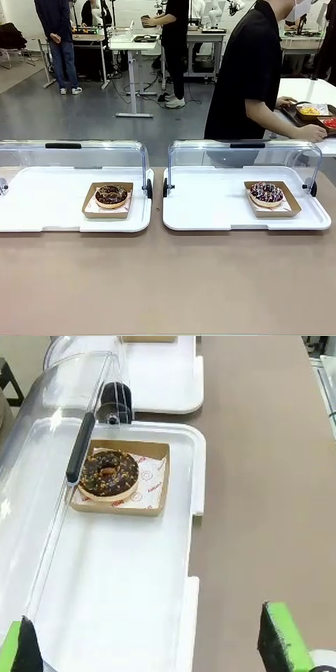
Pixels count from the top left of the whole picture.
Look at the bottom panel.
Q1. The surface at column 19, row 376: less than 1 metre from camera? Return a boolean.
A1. false

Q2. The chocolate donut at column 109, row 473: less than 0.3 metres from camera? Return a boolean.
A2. false

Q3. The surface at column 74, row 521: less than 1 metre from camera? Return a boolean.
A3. true

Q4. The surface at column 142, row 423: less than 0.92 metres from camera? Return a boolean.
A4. true

